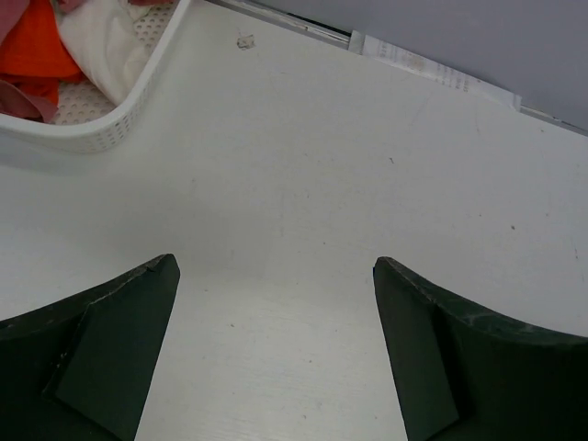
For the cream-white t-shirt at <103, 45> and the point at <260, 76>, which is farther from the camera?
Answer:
The point at <260, 76>.
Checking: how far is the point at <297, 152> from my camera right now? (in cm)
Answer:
47.6 cm.
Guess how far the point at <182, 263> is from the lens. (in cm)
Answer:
39.8 cm.
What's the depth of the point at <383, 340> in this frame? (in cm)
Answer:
42.4 cm.
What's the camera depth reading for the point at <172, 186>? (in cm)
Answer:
42.3 cm.
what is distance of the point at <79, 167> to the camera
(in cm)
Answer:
40.4 cm.
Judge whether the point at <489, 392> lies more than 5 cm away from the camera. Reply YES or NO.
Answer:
YES.
